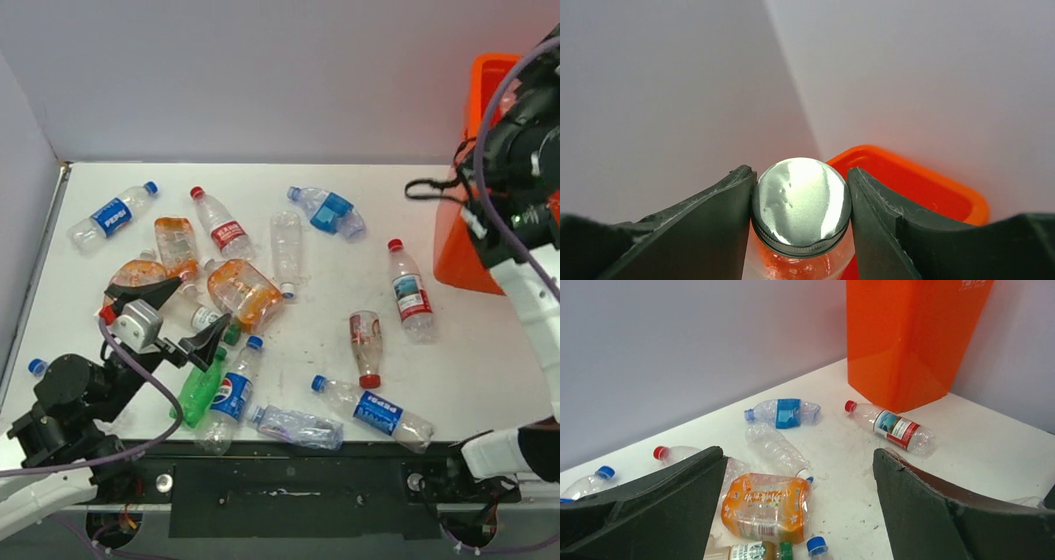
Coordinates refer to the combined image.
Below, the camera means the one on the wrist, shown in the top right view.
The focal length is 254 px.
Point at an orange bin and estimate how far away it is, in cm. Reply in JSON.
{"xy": [933, 180], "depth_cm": 40.0}
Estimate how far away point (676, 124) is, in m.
0.48
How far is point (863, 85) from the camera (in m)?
0.47
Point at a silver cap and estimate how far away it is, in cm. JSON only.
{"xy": [801, 201], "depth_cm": 11.7}
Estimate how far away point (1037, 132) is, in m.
0.29
